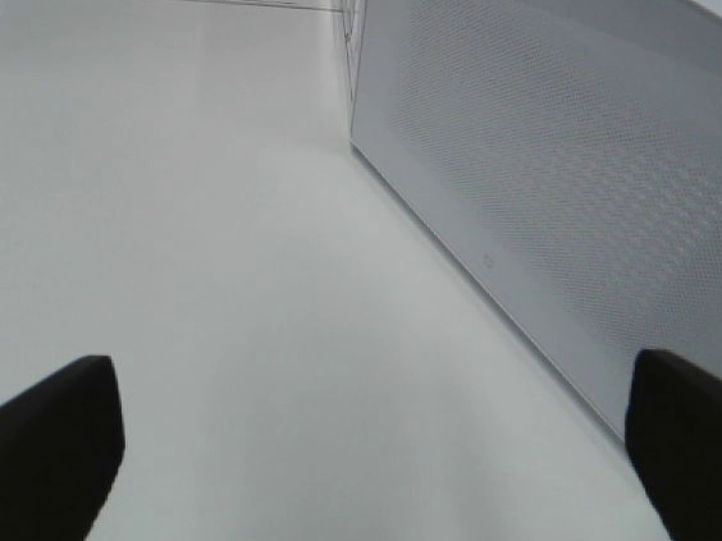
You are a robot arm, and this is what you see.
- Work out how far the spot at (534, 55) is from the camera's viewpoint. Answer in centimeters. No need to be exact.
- Estimated at 33 centimeters.
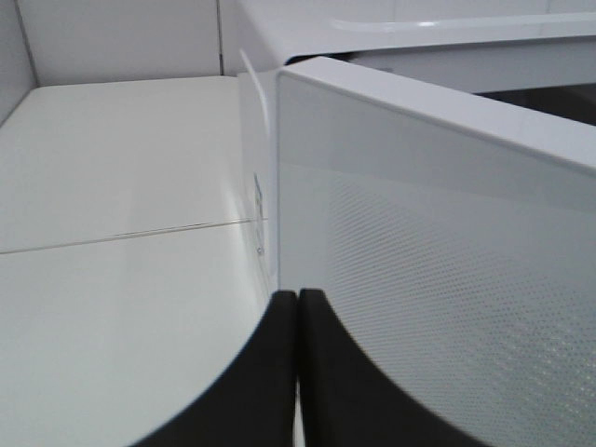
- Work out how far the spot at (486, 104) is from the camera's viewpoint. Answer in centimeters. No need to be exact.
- Estimated at 18 centimeters.
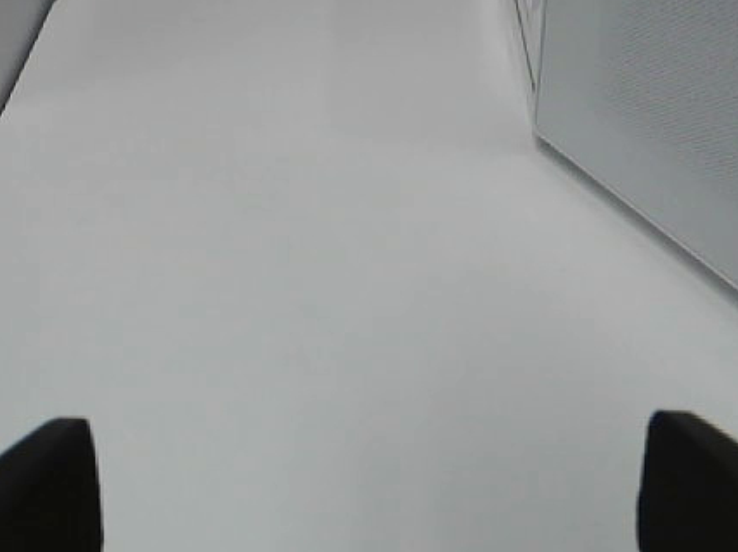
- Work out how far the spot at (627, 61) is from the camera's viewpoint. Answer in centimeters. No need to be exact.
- Estimated at 43 centimeters.
